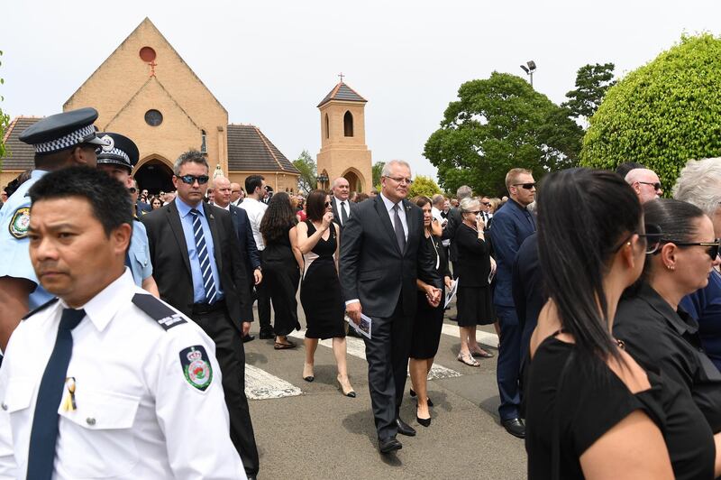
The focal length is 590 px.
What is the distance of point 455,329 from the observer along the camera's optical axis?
9.27 meters

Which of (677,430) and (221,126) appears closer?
(677,430)

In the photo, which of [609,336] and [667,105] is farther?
[667,105]

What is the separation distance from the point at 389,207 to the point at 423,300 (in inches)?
35.6

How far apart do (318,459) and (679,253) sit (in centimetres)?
326

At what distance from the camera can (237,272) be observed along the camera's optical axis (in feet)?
14.2

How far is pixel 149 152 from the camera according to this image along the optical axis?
3569cm

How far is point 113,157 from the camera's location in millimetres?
3453

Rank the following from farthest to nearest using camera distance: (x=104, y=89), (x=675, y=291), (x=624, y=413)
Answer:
1. (x=104, y=89)
2. (x=675, y=291)
3. (x=624, y=413)

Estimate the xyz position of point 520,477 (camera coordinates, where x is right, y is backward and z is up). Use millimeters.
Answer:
(1175, -4305, -1745)

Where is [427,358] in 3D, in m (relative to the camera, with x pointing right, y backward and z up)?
(0.62, -5.44, -1.10)

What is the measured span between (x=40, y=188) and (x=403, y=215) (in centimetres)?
371

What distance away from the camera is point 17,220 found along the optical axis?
2.30m

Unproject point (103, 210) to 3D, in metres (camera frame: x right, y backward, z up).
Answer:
(-0.78, -1.77, 0.09)

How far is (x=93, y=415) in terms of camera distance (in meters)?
1.60

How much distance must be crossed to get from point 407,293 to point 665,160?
17.2ft

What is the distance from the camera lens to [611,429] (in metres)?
1.40

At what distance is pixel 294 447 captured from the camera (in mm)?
4883

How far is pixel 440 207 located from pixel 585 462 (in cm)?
1224

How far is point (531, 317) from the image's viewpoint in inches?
173

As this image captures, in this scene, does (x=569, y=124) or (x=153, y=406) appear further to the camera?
(x=569, y=124)

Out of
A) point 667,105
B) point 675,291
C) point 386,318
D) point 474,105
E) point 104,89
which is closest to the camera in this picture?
point 675,291

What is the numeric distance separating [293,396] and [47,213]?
4.76 m
